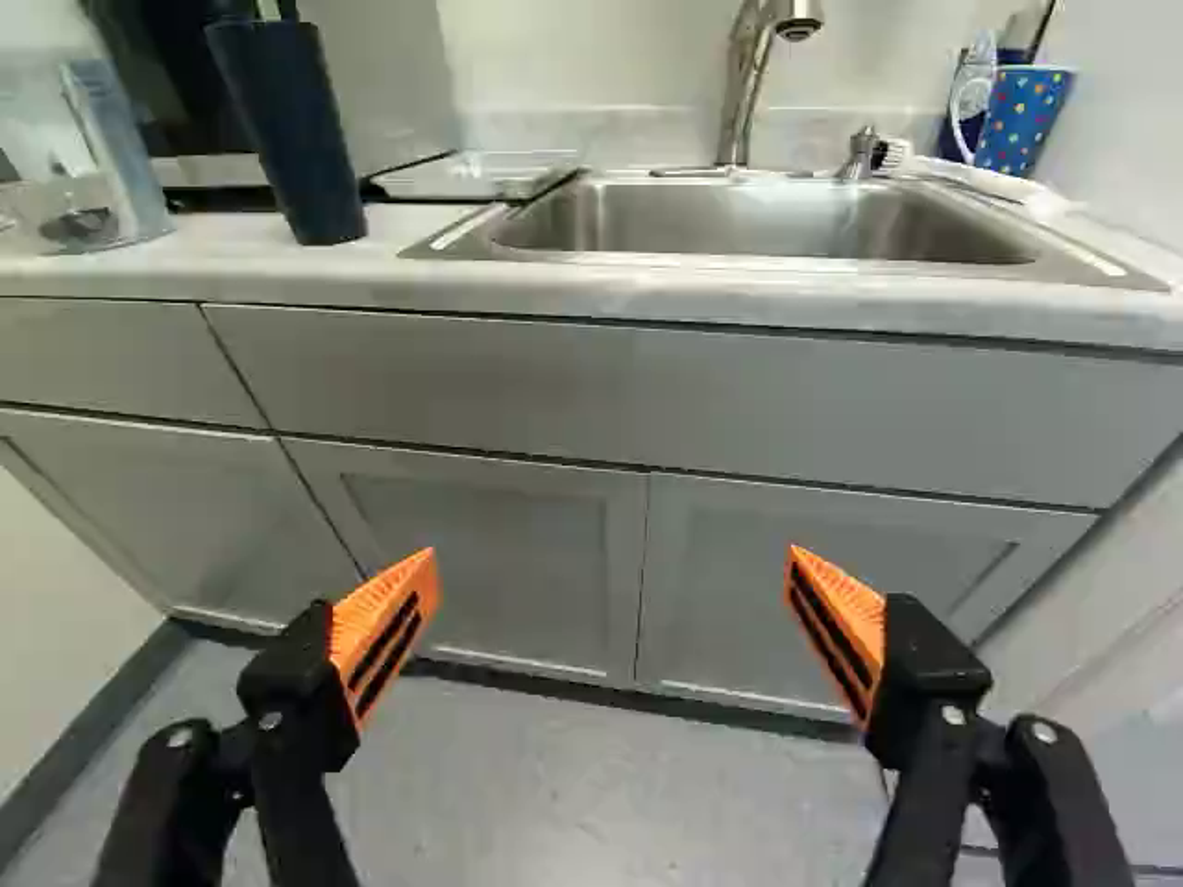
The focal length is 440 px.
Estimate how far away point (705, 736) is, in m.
0.851
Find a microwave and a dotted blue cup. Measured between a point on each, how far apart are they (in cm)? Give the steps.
Microwave: pixel (383, 45), depth ≈ 57.0 cm
Dotted blue cup: pixel (1028, 97), depth ≈ 54.1 cm
Offset in the image plane ≈ 84.5 cm
Depth offset = 57.0 − 54.1 = 2.9 cm
Distance = √(offset in the image plane² + depth offset²) = √(84.5² + 2.9²) = 84.5 cm
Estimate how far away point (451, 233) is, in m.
0.447
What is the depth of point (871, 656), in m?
0.120
